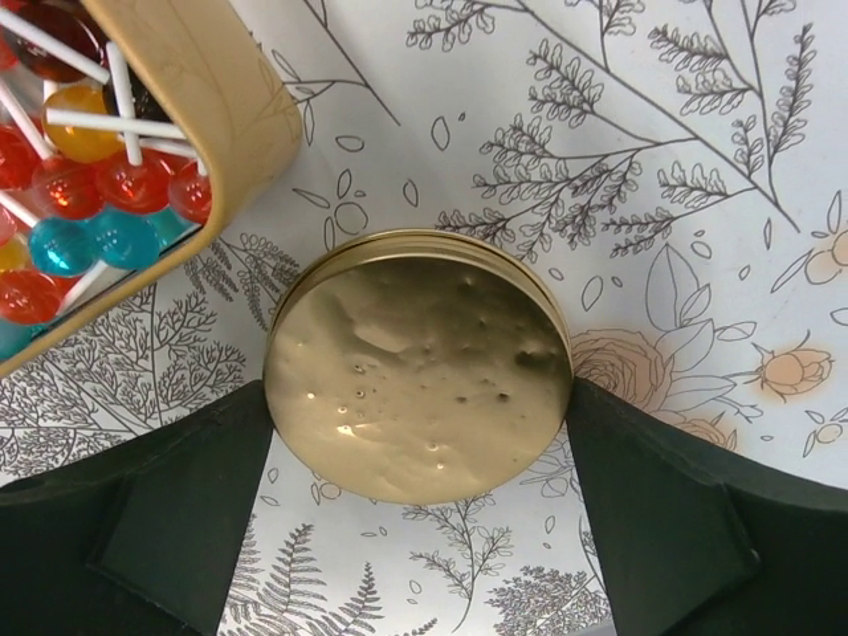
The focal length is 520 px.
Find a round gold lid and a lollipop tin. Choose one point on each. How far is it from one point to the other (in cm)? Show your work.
Round gold lid: pixel (398, 333), depth: about 13.0 cm
Lollipop tin: pixel (200, 94), depth: about 7.4 cm
Gap in the image plane: about 4.4 cm
Depth gap = 13.0 - 7.4 = 5.6 cm
Total distance = sqrt(gap in the image plane^2 + depth gap^2) = sqrt(4.4^2 + 5.6^2) = 7.1 cm
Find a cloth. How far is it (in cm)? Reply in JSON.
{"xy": [636, 159], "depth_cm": 12.0}
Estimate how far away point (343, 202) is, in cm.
12.5
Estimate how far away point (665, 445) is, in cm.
9.4
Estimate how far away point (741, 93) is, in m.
0.11
